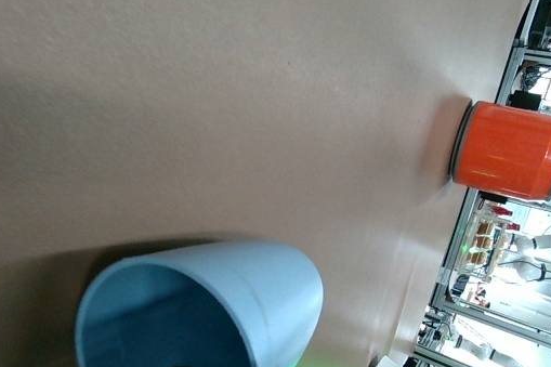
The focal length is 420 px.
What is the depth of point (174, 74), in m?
0.164
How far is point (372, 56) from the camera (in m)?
0.336
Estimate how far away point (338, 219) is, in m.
0.381
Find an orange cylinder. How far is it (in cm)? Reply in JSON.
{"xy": [510, 153], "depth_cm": 83.5}
